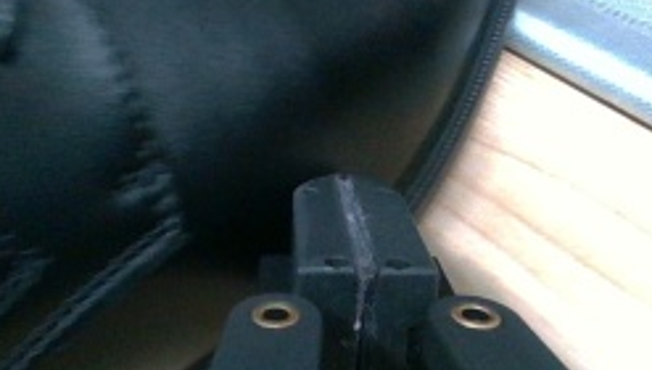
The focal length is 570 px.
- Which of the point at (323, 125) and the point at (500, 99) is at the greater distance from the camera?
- The point at (500, 99).
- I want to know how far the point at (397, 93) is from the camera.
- 10.6 centimeters.
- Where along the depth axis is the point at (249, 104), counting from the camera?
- 8.5 centimeters.
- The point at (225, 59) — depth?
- 7.9 centimeters.
